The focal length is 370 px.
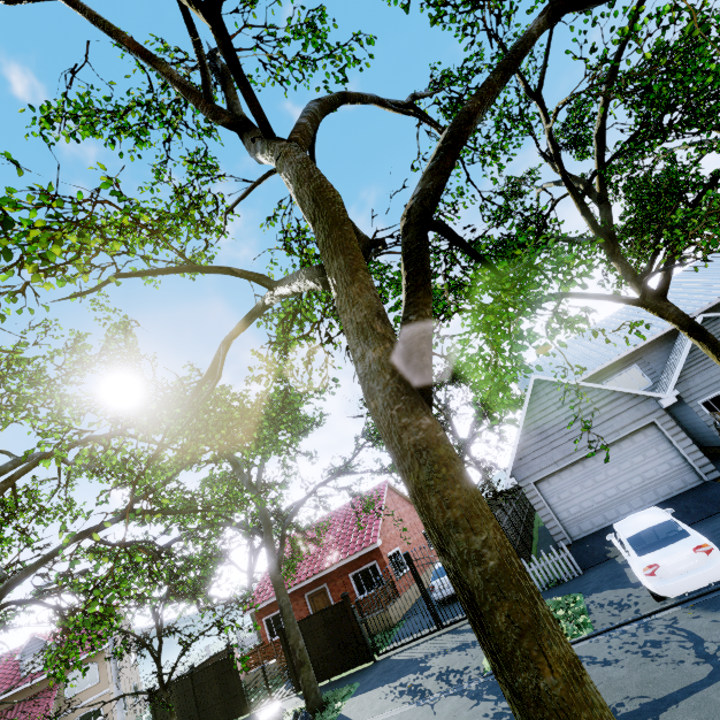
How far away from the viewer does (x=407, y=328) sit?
3.02 metres

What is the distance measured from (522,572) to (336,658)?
17287mm

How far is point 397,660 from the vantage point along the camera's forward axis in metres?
13.5

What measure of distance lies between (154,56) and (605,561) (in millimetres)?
17583

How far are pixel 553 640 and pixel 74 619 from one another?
13347 mm

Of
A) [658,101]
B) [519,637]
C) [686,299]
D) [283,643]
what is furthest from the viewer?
[686,299]

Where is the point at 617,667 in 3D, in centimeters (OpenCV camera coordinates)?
(504, 603, 722)

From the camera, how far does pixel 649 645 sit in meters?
7.36

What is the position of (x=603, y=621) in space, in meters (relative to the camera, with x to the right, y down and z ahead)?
(6.01, 6.46, 9.09)

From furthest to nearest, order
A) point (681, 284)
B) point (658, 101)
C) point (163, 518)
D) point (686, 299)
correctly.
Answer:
1. point (681, 284)
2. point (686, 299)
3. point (163, 518)
4. point (658, 101)

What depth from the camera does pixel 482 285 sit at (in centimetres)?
633

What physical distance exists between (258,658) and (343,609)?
964 cm

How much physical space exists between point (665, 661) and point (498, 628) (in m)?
7.69

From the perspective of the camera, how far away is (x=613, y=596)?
9.91 m

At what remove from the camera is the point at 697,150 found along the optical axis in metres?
9.61

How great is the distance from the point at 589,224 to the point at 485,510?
12.1 meters

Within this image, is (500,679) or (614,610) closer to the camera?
(500,679)

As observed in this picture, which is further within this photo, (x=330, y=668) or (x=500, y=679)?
(x=330, y=668)

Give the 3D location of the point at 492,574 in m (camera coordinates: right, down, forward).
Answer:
(0.80, 1.28, 2.20)

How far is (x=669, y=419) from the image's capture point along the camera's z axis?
13717 mm

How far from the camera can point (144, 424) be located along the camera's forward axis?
6.77m

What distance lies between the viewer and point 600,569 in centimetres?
1198

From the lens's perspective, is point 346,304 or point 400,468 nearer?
point 400,468
